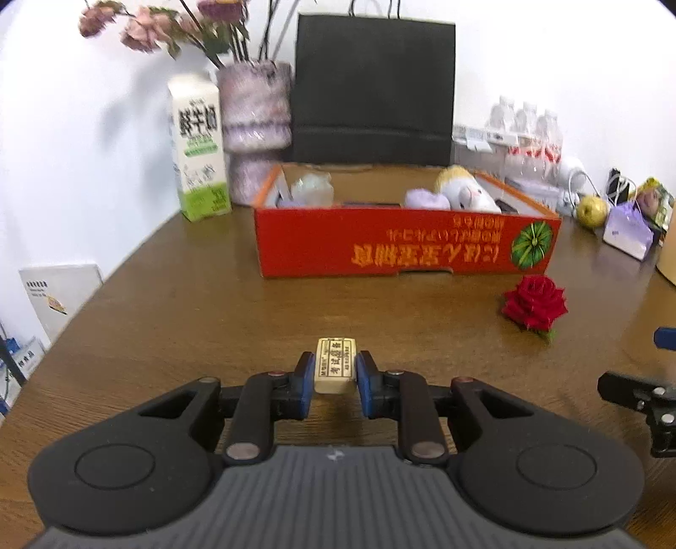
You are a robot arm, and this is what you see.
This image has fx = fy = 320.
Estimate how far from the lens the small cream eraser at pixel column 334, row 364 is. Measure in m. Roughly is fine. About 0.15 metres.
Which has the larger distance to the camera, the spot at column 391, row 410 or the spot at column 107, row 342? The spot at column 107, row 342.
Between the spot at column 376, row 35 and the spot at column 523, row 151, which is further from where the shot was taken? The spot at column 523, row 151.
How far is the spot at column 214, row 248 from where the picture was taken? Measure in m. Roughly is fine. About 0.36 metres.
